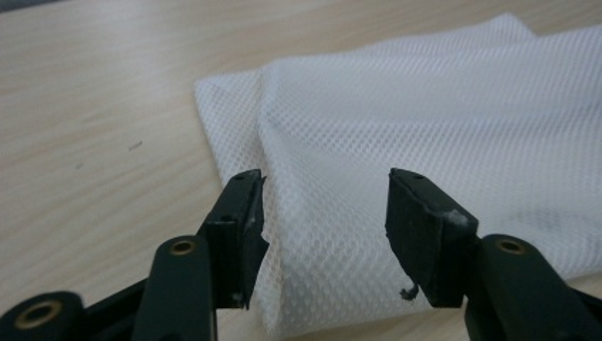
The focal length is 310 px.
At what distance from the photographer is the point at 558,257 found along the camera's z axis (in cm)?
15.8

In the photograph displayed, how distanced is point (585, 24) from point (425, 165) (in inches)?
10.83

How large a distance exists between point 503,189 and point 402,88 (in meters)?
0.10

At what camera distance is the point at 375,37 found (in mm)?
280

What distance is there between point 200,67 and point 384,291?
8.24 inches

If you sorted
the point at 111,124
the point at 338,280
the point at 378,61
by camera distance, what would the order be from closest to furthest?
the point at 338,280
the point at 111,124
the point at 378,61

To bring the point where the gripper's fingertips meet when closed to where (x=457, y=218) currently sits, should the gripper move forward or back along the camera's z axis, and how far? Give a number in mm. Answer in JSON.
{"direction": "back", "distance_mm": 44}

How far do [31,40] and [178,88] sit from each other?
0.14m

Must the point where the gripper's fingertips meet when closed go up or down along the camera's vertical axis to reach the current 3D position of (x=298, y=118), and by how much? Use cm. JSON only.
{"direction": "up", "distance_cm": 4.2}

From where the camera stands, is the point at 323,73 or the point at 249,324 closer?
the point at 249,324

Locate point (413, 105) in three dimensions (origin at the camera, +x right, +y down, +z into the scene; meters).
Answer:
(0.084, -0.048, 0.228)

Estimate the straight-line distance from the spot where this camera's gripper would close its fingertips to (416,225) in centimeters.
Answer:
4.0

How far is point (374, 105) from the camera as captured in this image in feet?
0.74

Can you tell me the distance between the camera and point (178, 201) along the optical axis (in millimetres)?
176

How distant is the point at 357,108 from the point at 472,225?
0.16m

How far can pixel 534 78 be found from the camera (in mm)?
244

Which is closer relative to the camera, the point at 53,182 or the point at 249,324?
the point at 249,324

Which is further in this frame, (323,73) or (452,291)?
(323,73)

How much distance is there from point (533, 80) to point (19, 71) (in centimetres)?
39.7

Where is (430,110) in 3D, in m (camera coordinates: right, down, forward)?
(0.096, -0.045, 0.227)

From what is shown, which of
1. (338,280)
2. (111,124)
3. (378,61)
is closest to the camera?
(338,280)

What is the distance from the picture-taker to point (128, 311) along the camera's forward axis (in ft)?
0.21

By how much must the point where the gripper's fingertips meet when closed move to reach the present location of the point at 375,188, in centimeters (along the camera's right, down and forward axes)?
(3.3, 0.3, 6.5)

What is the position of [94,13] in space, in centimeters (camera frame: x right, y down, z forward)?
(-18.9, -14.4, 28.0)

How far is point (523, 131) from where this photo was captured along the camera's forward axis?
0.22 meters

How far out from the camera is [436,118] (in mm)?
222

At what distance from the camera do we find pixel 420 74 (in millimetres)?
250
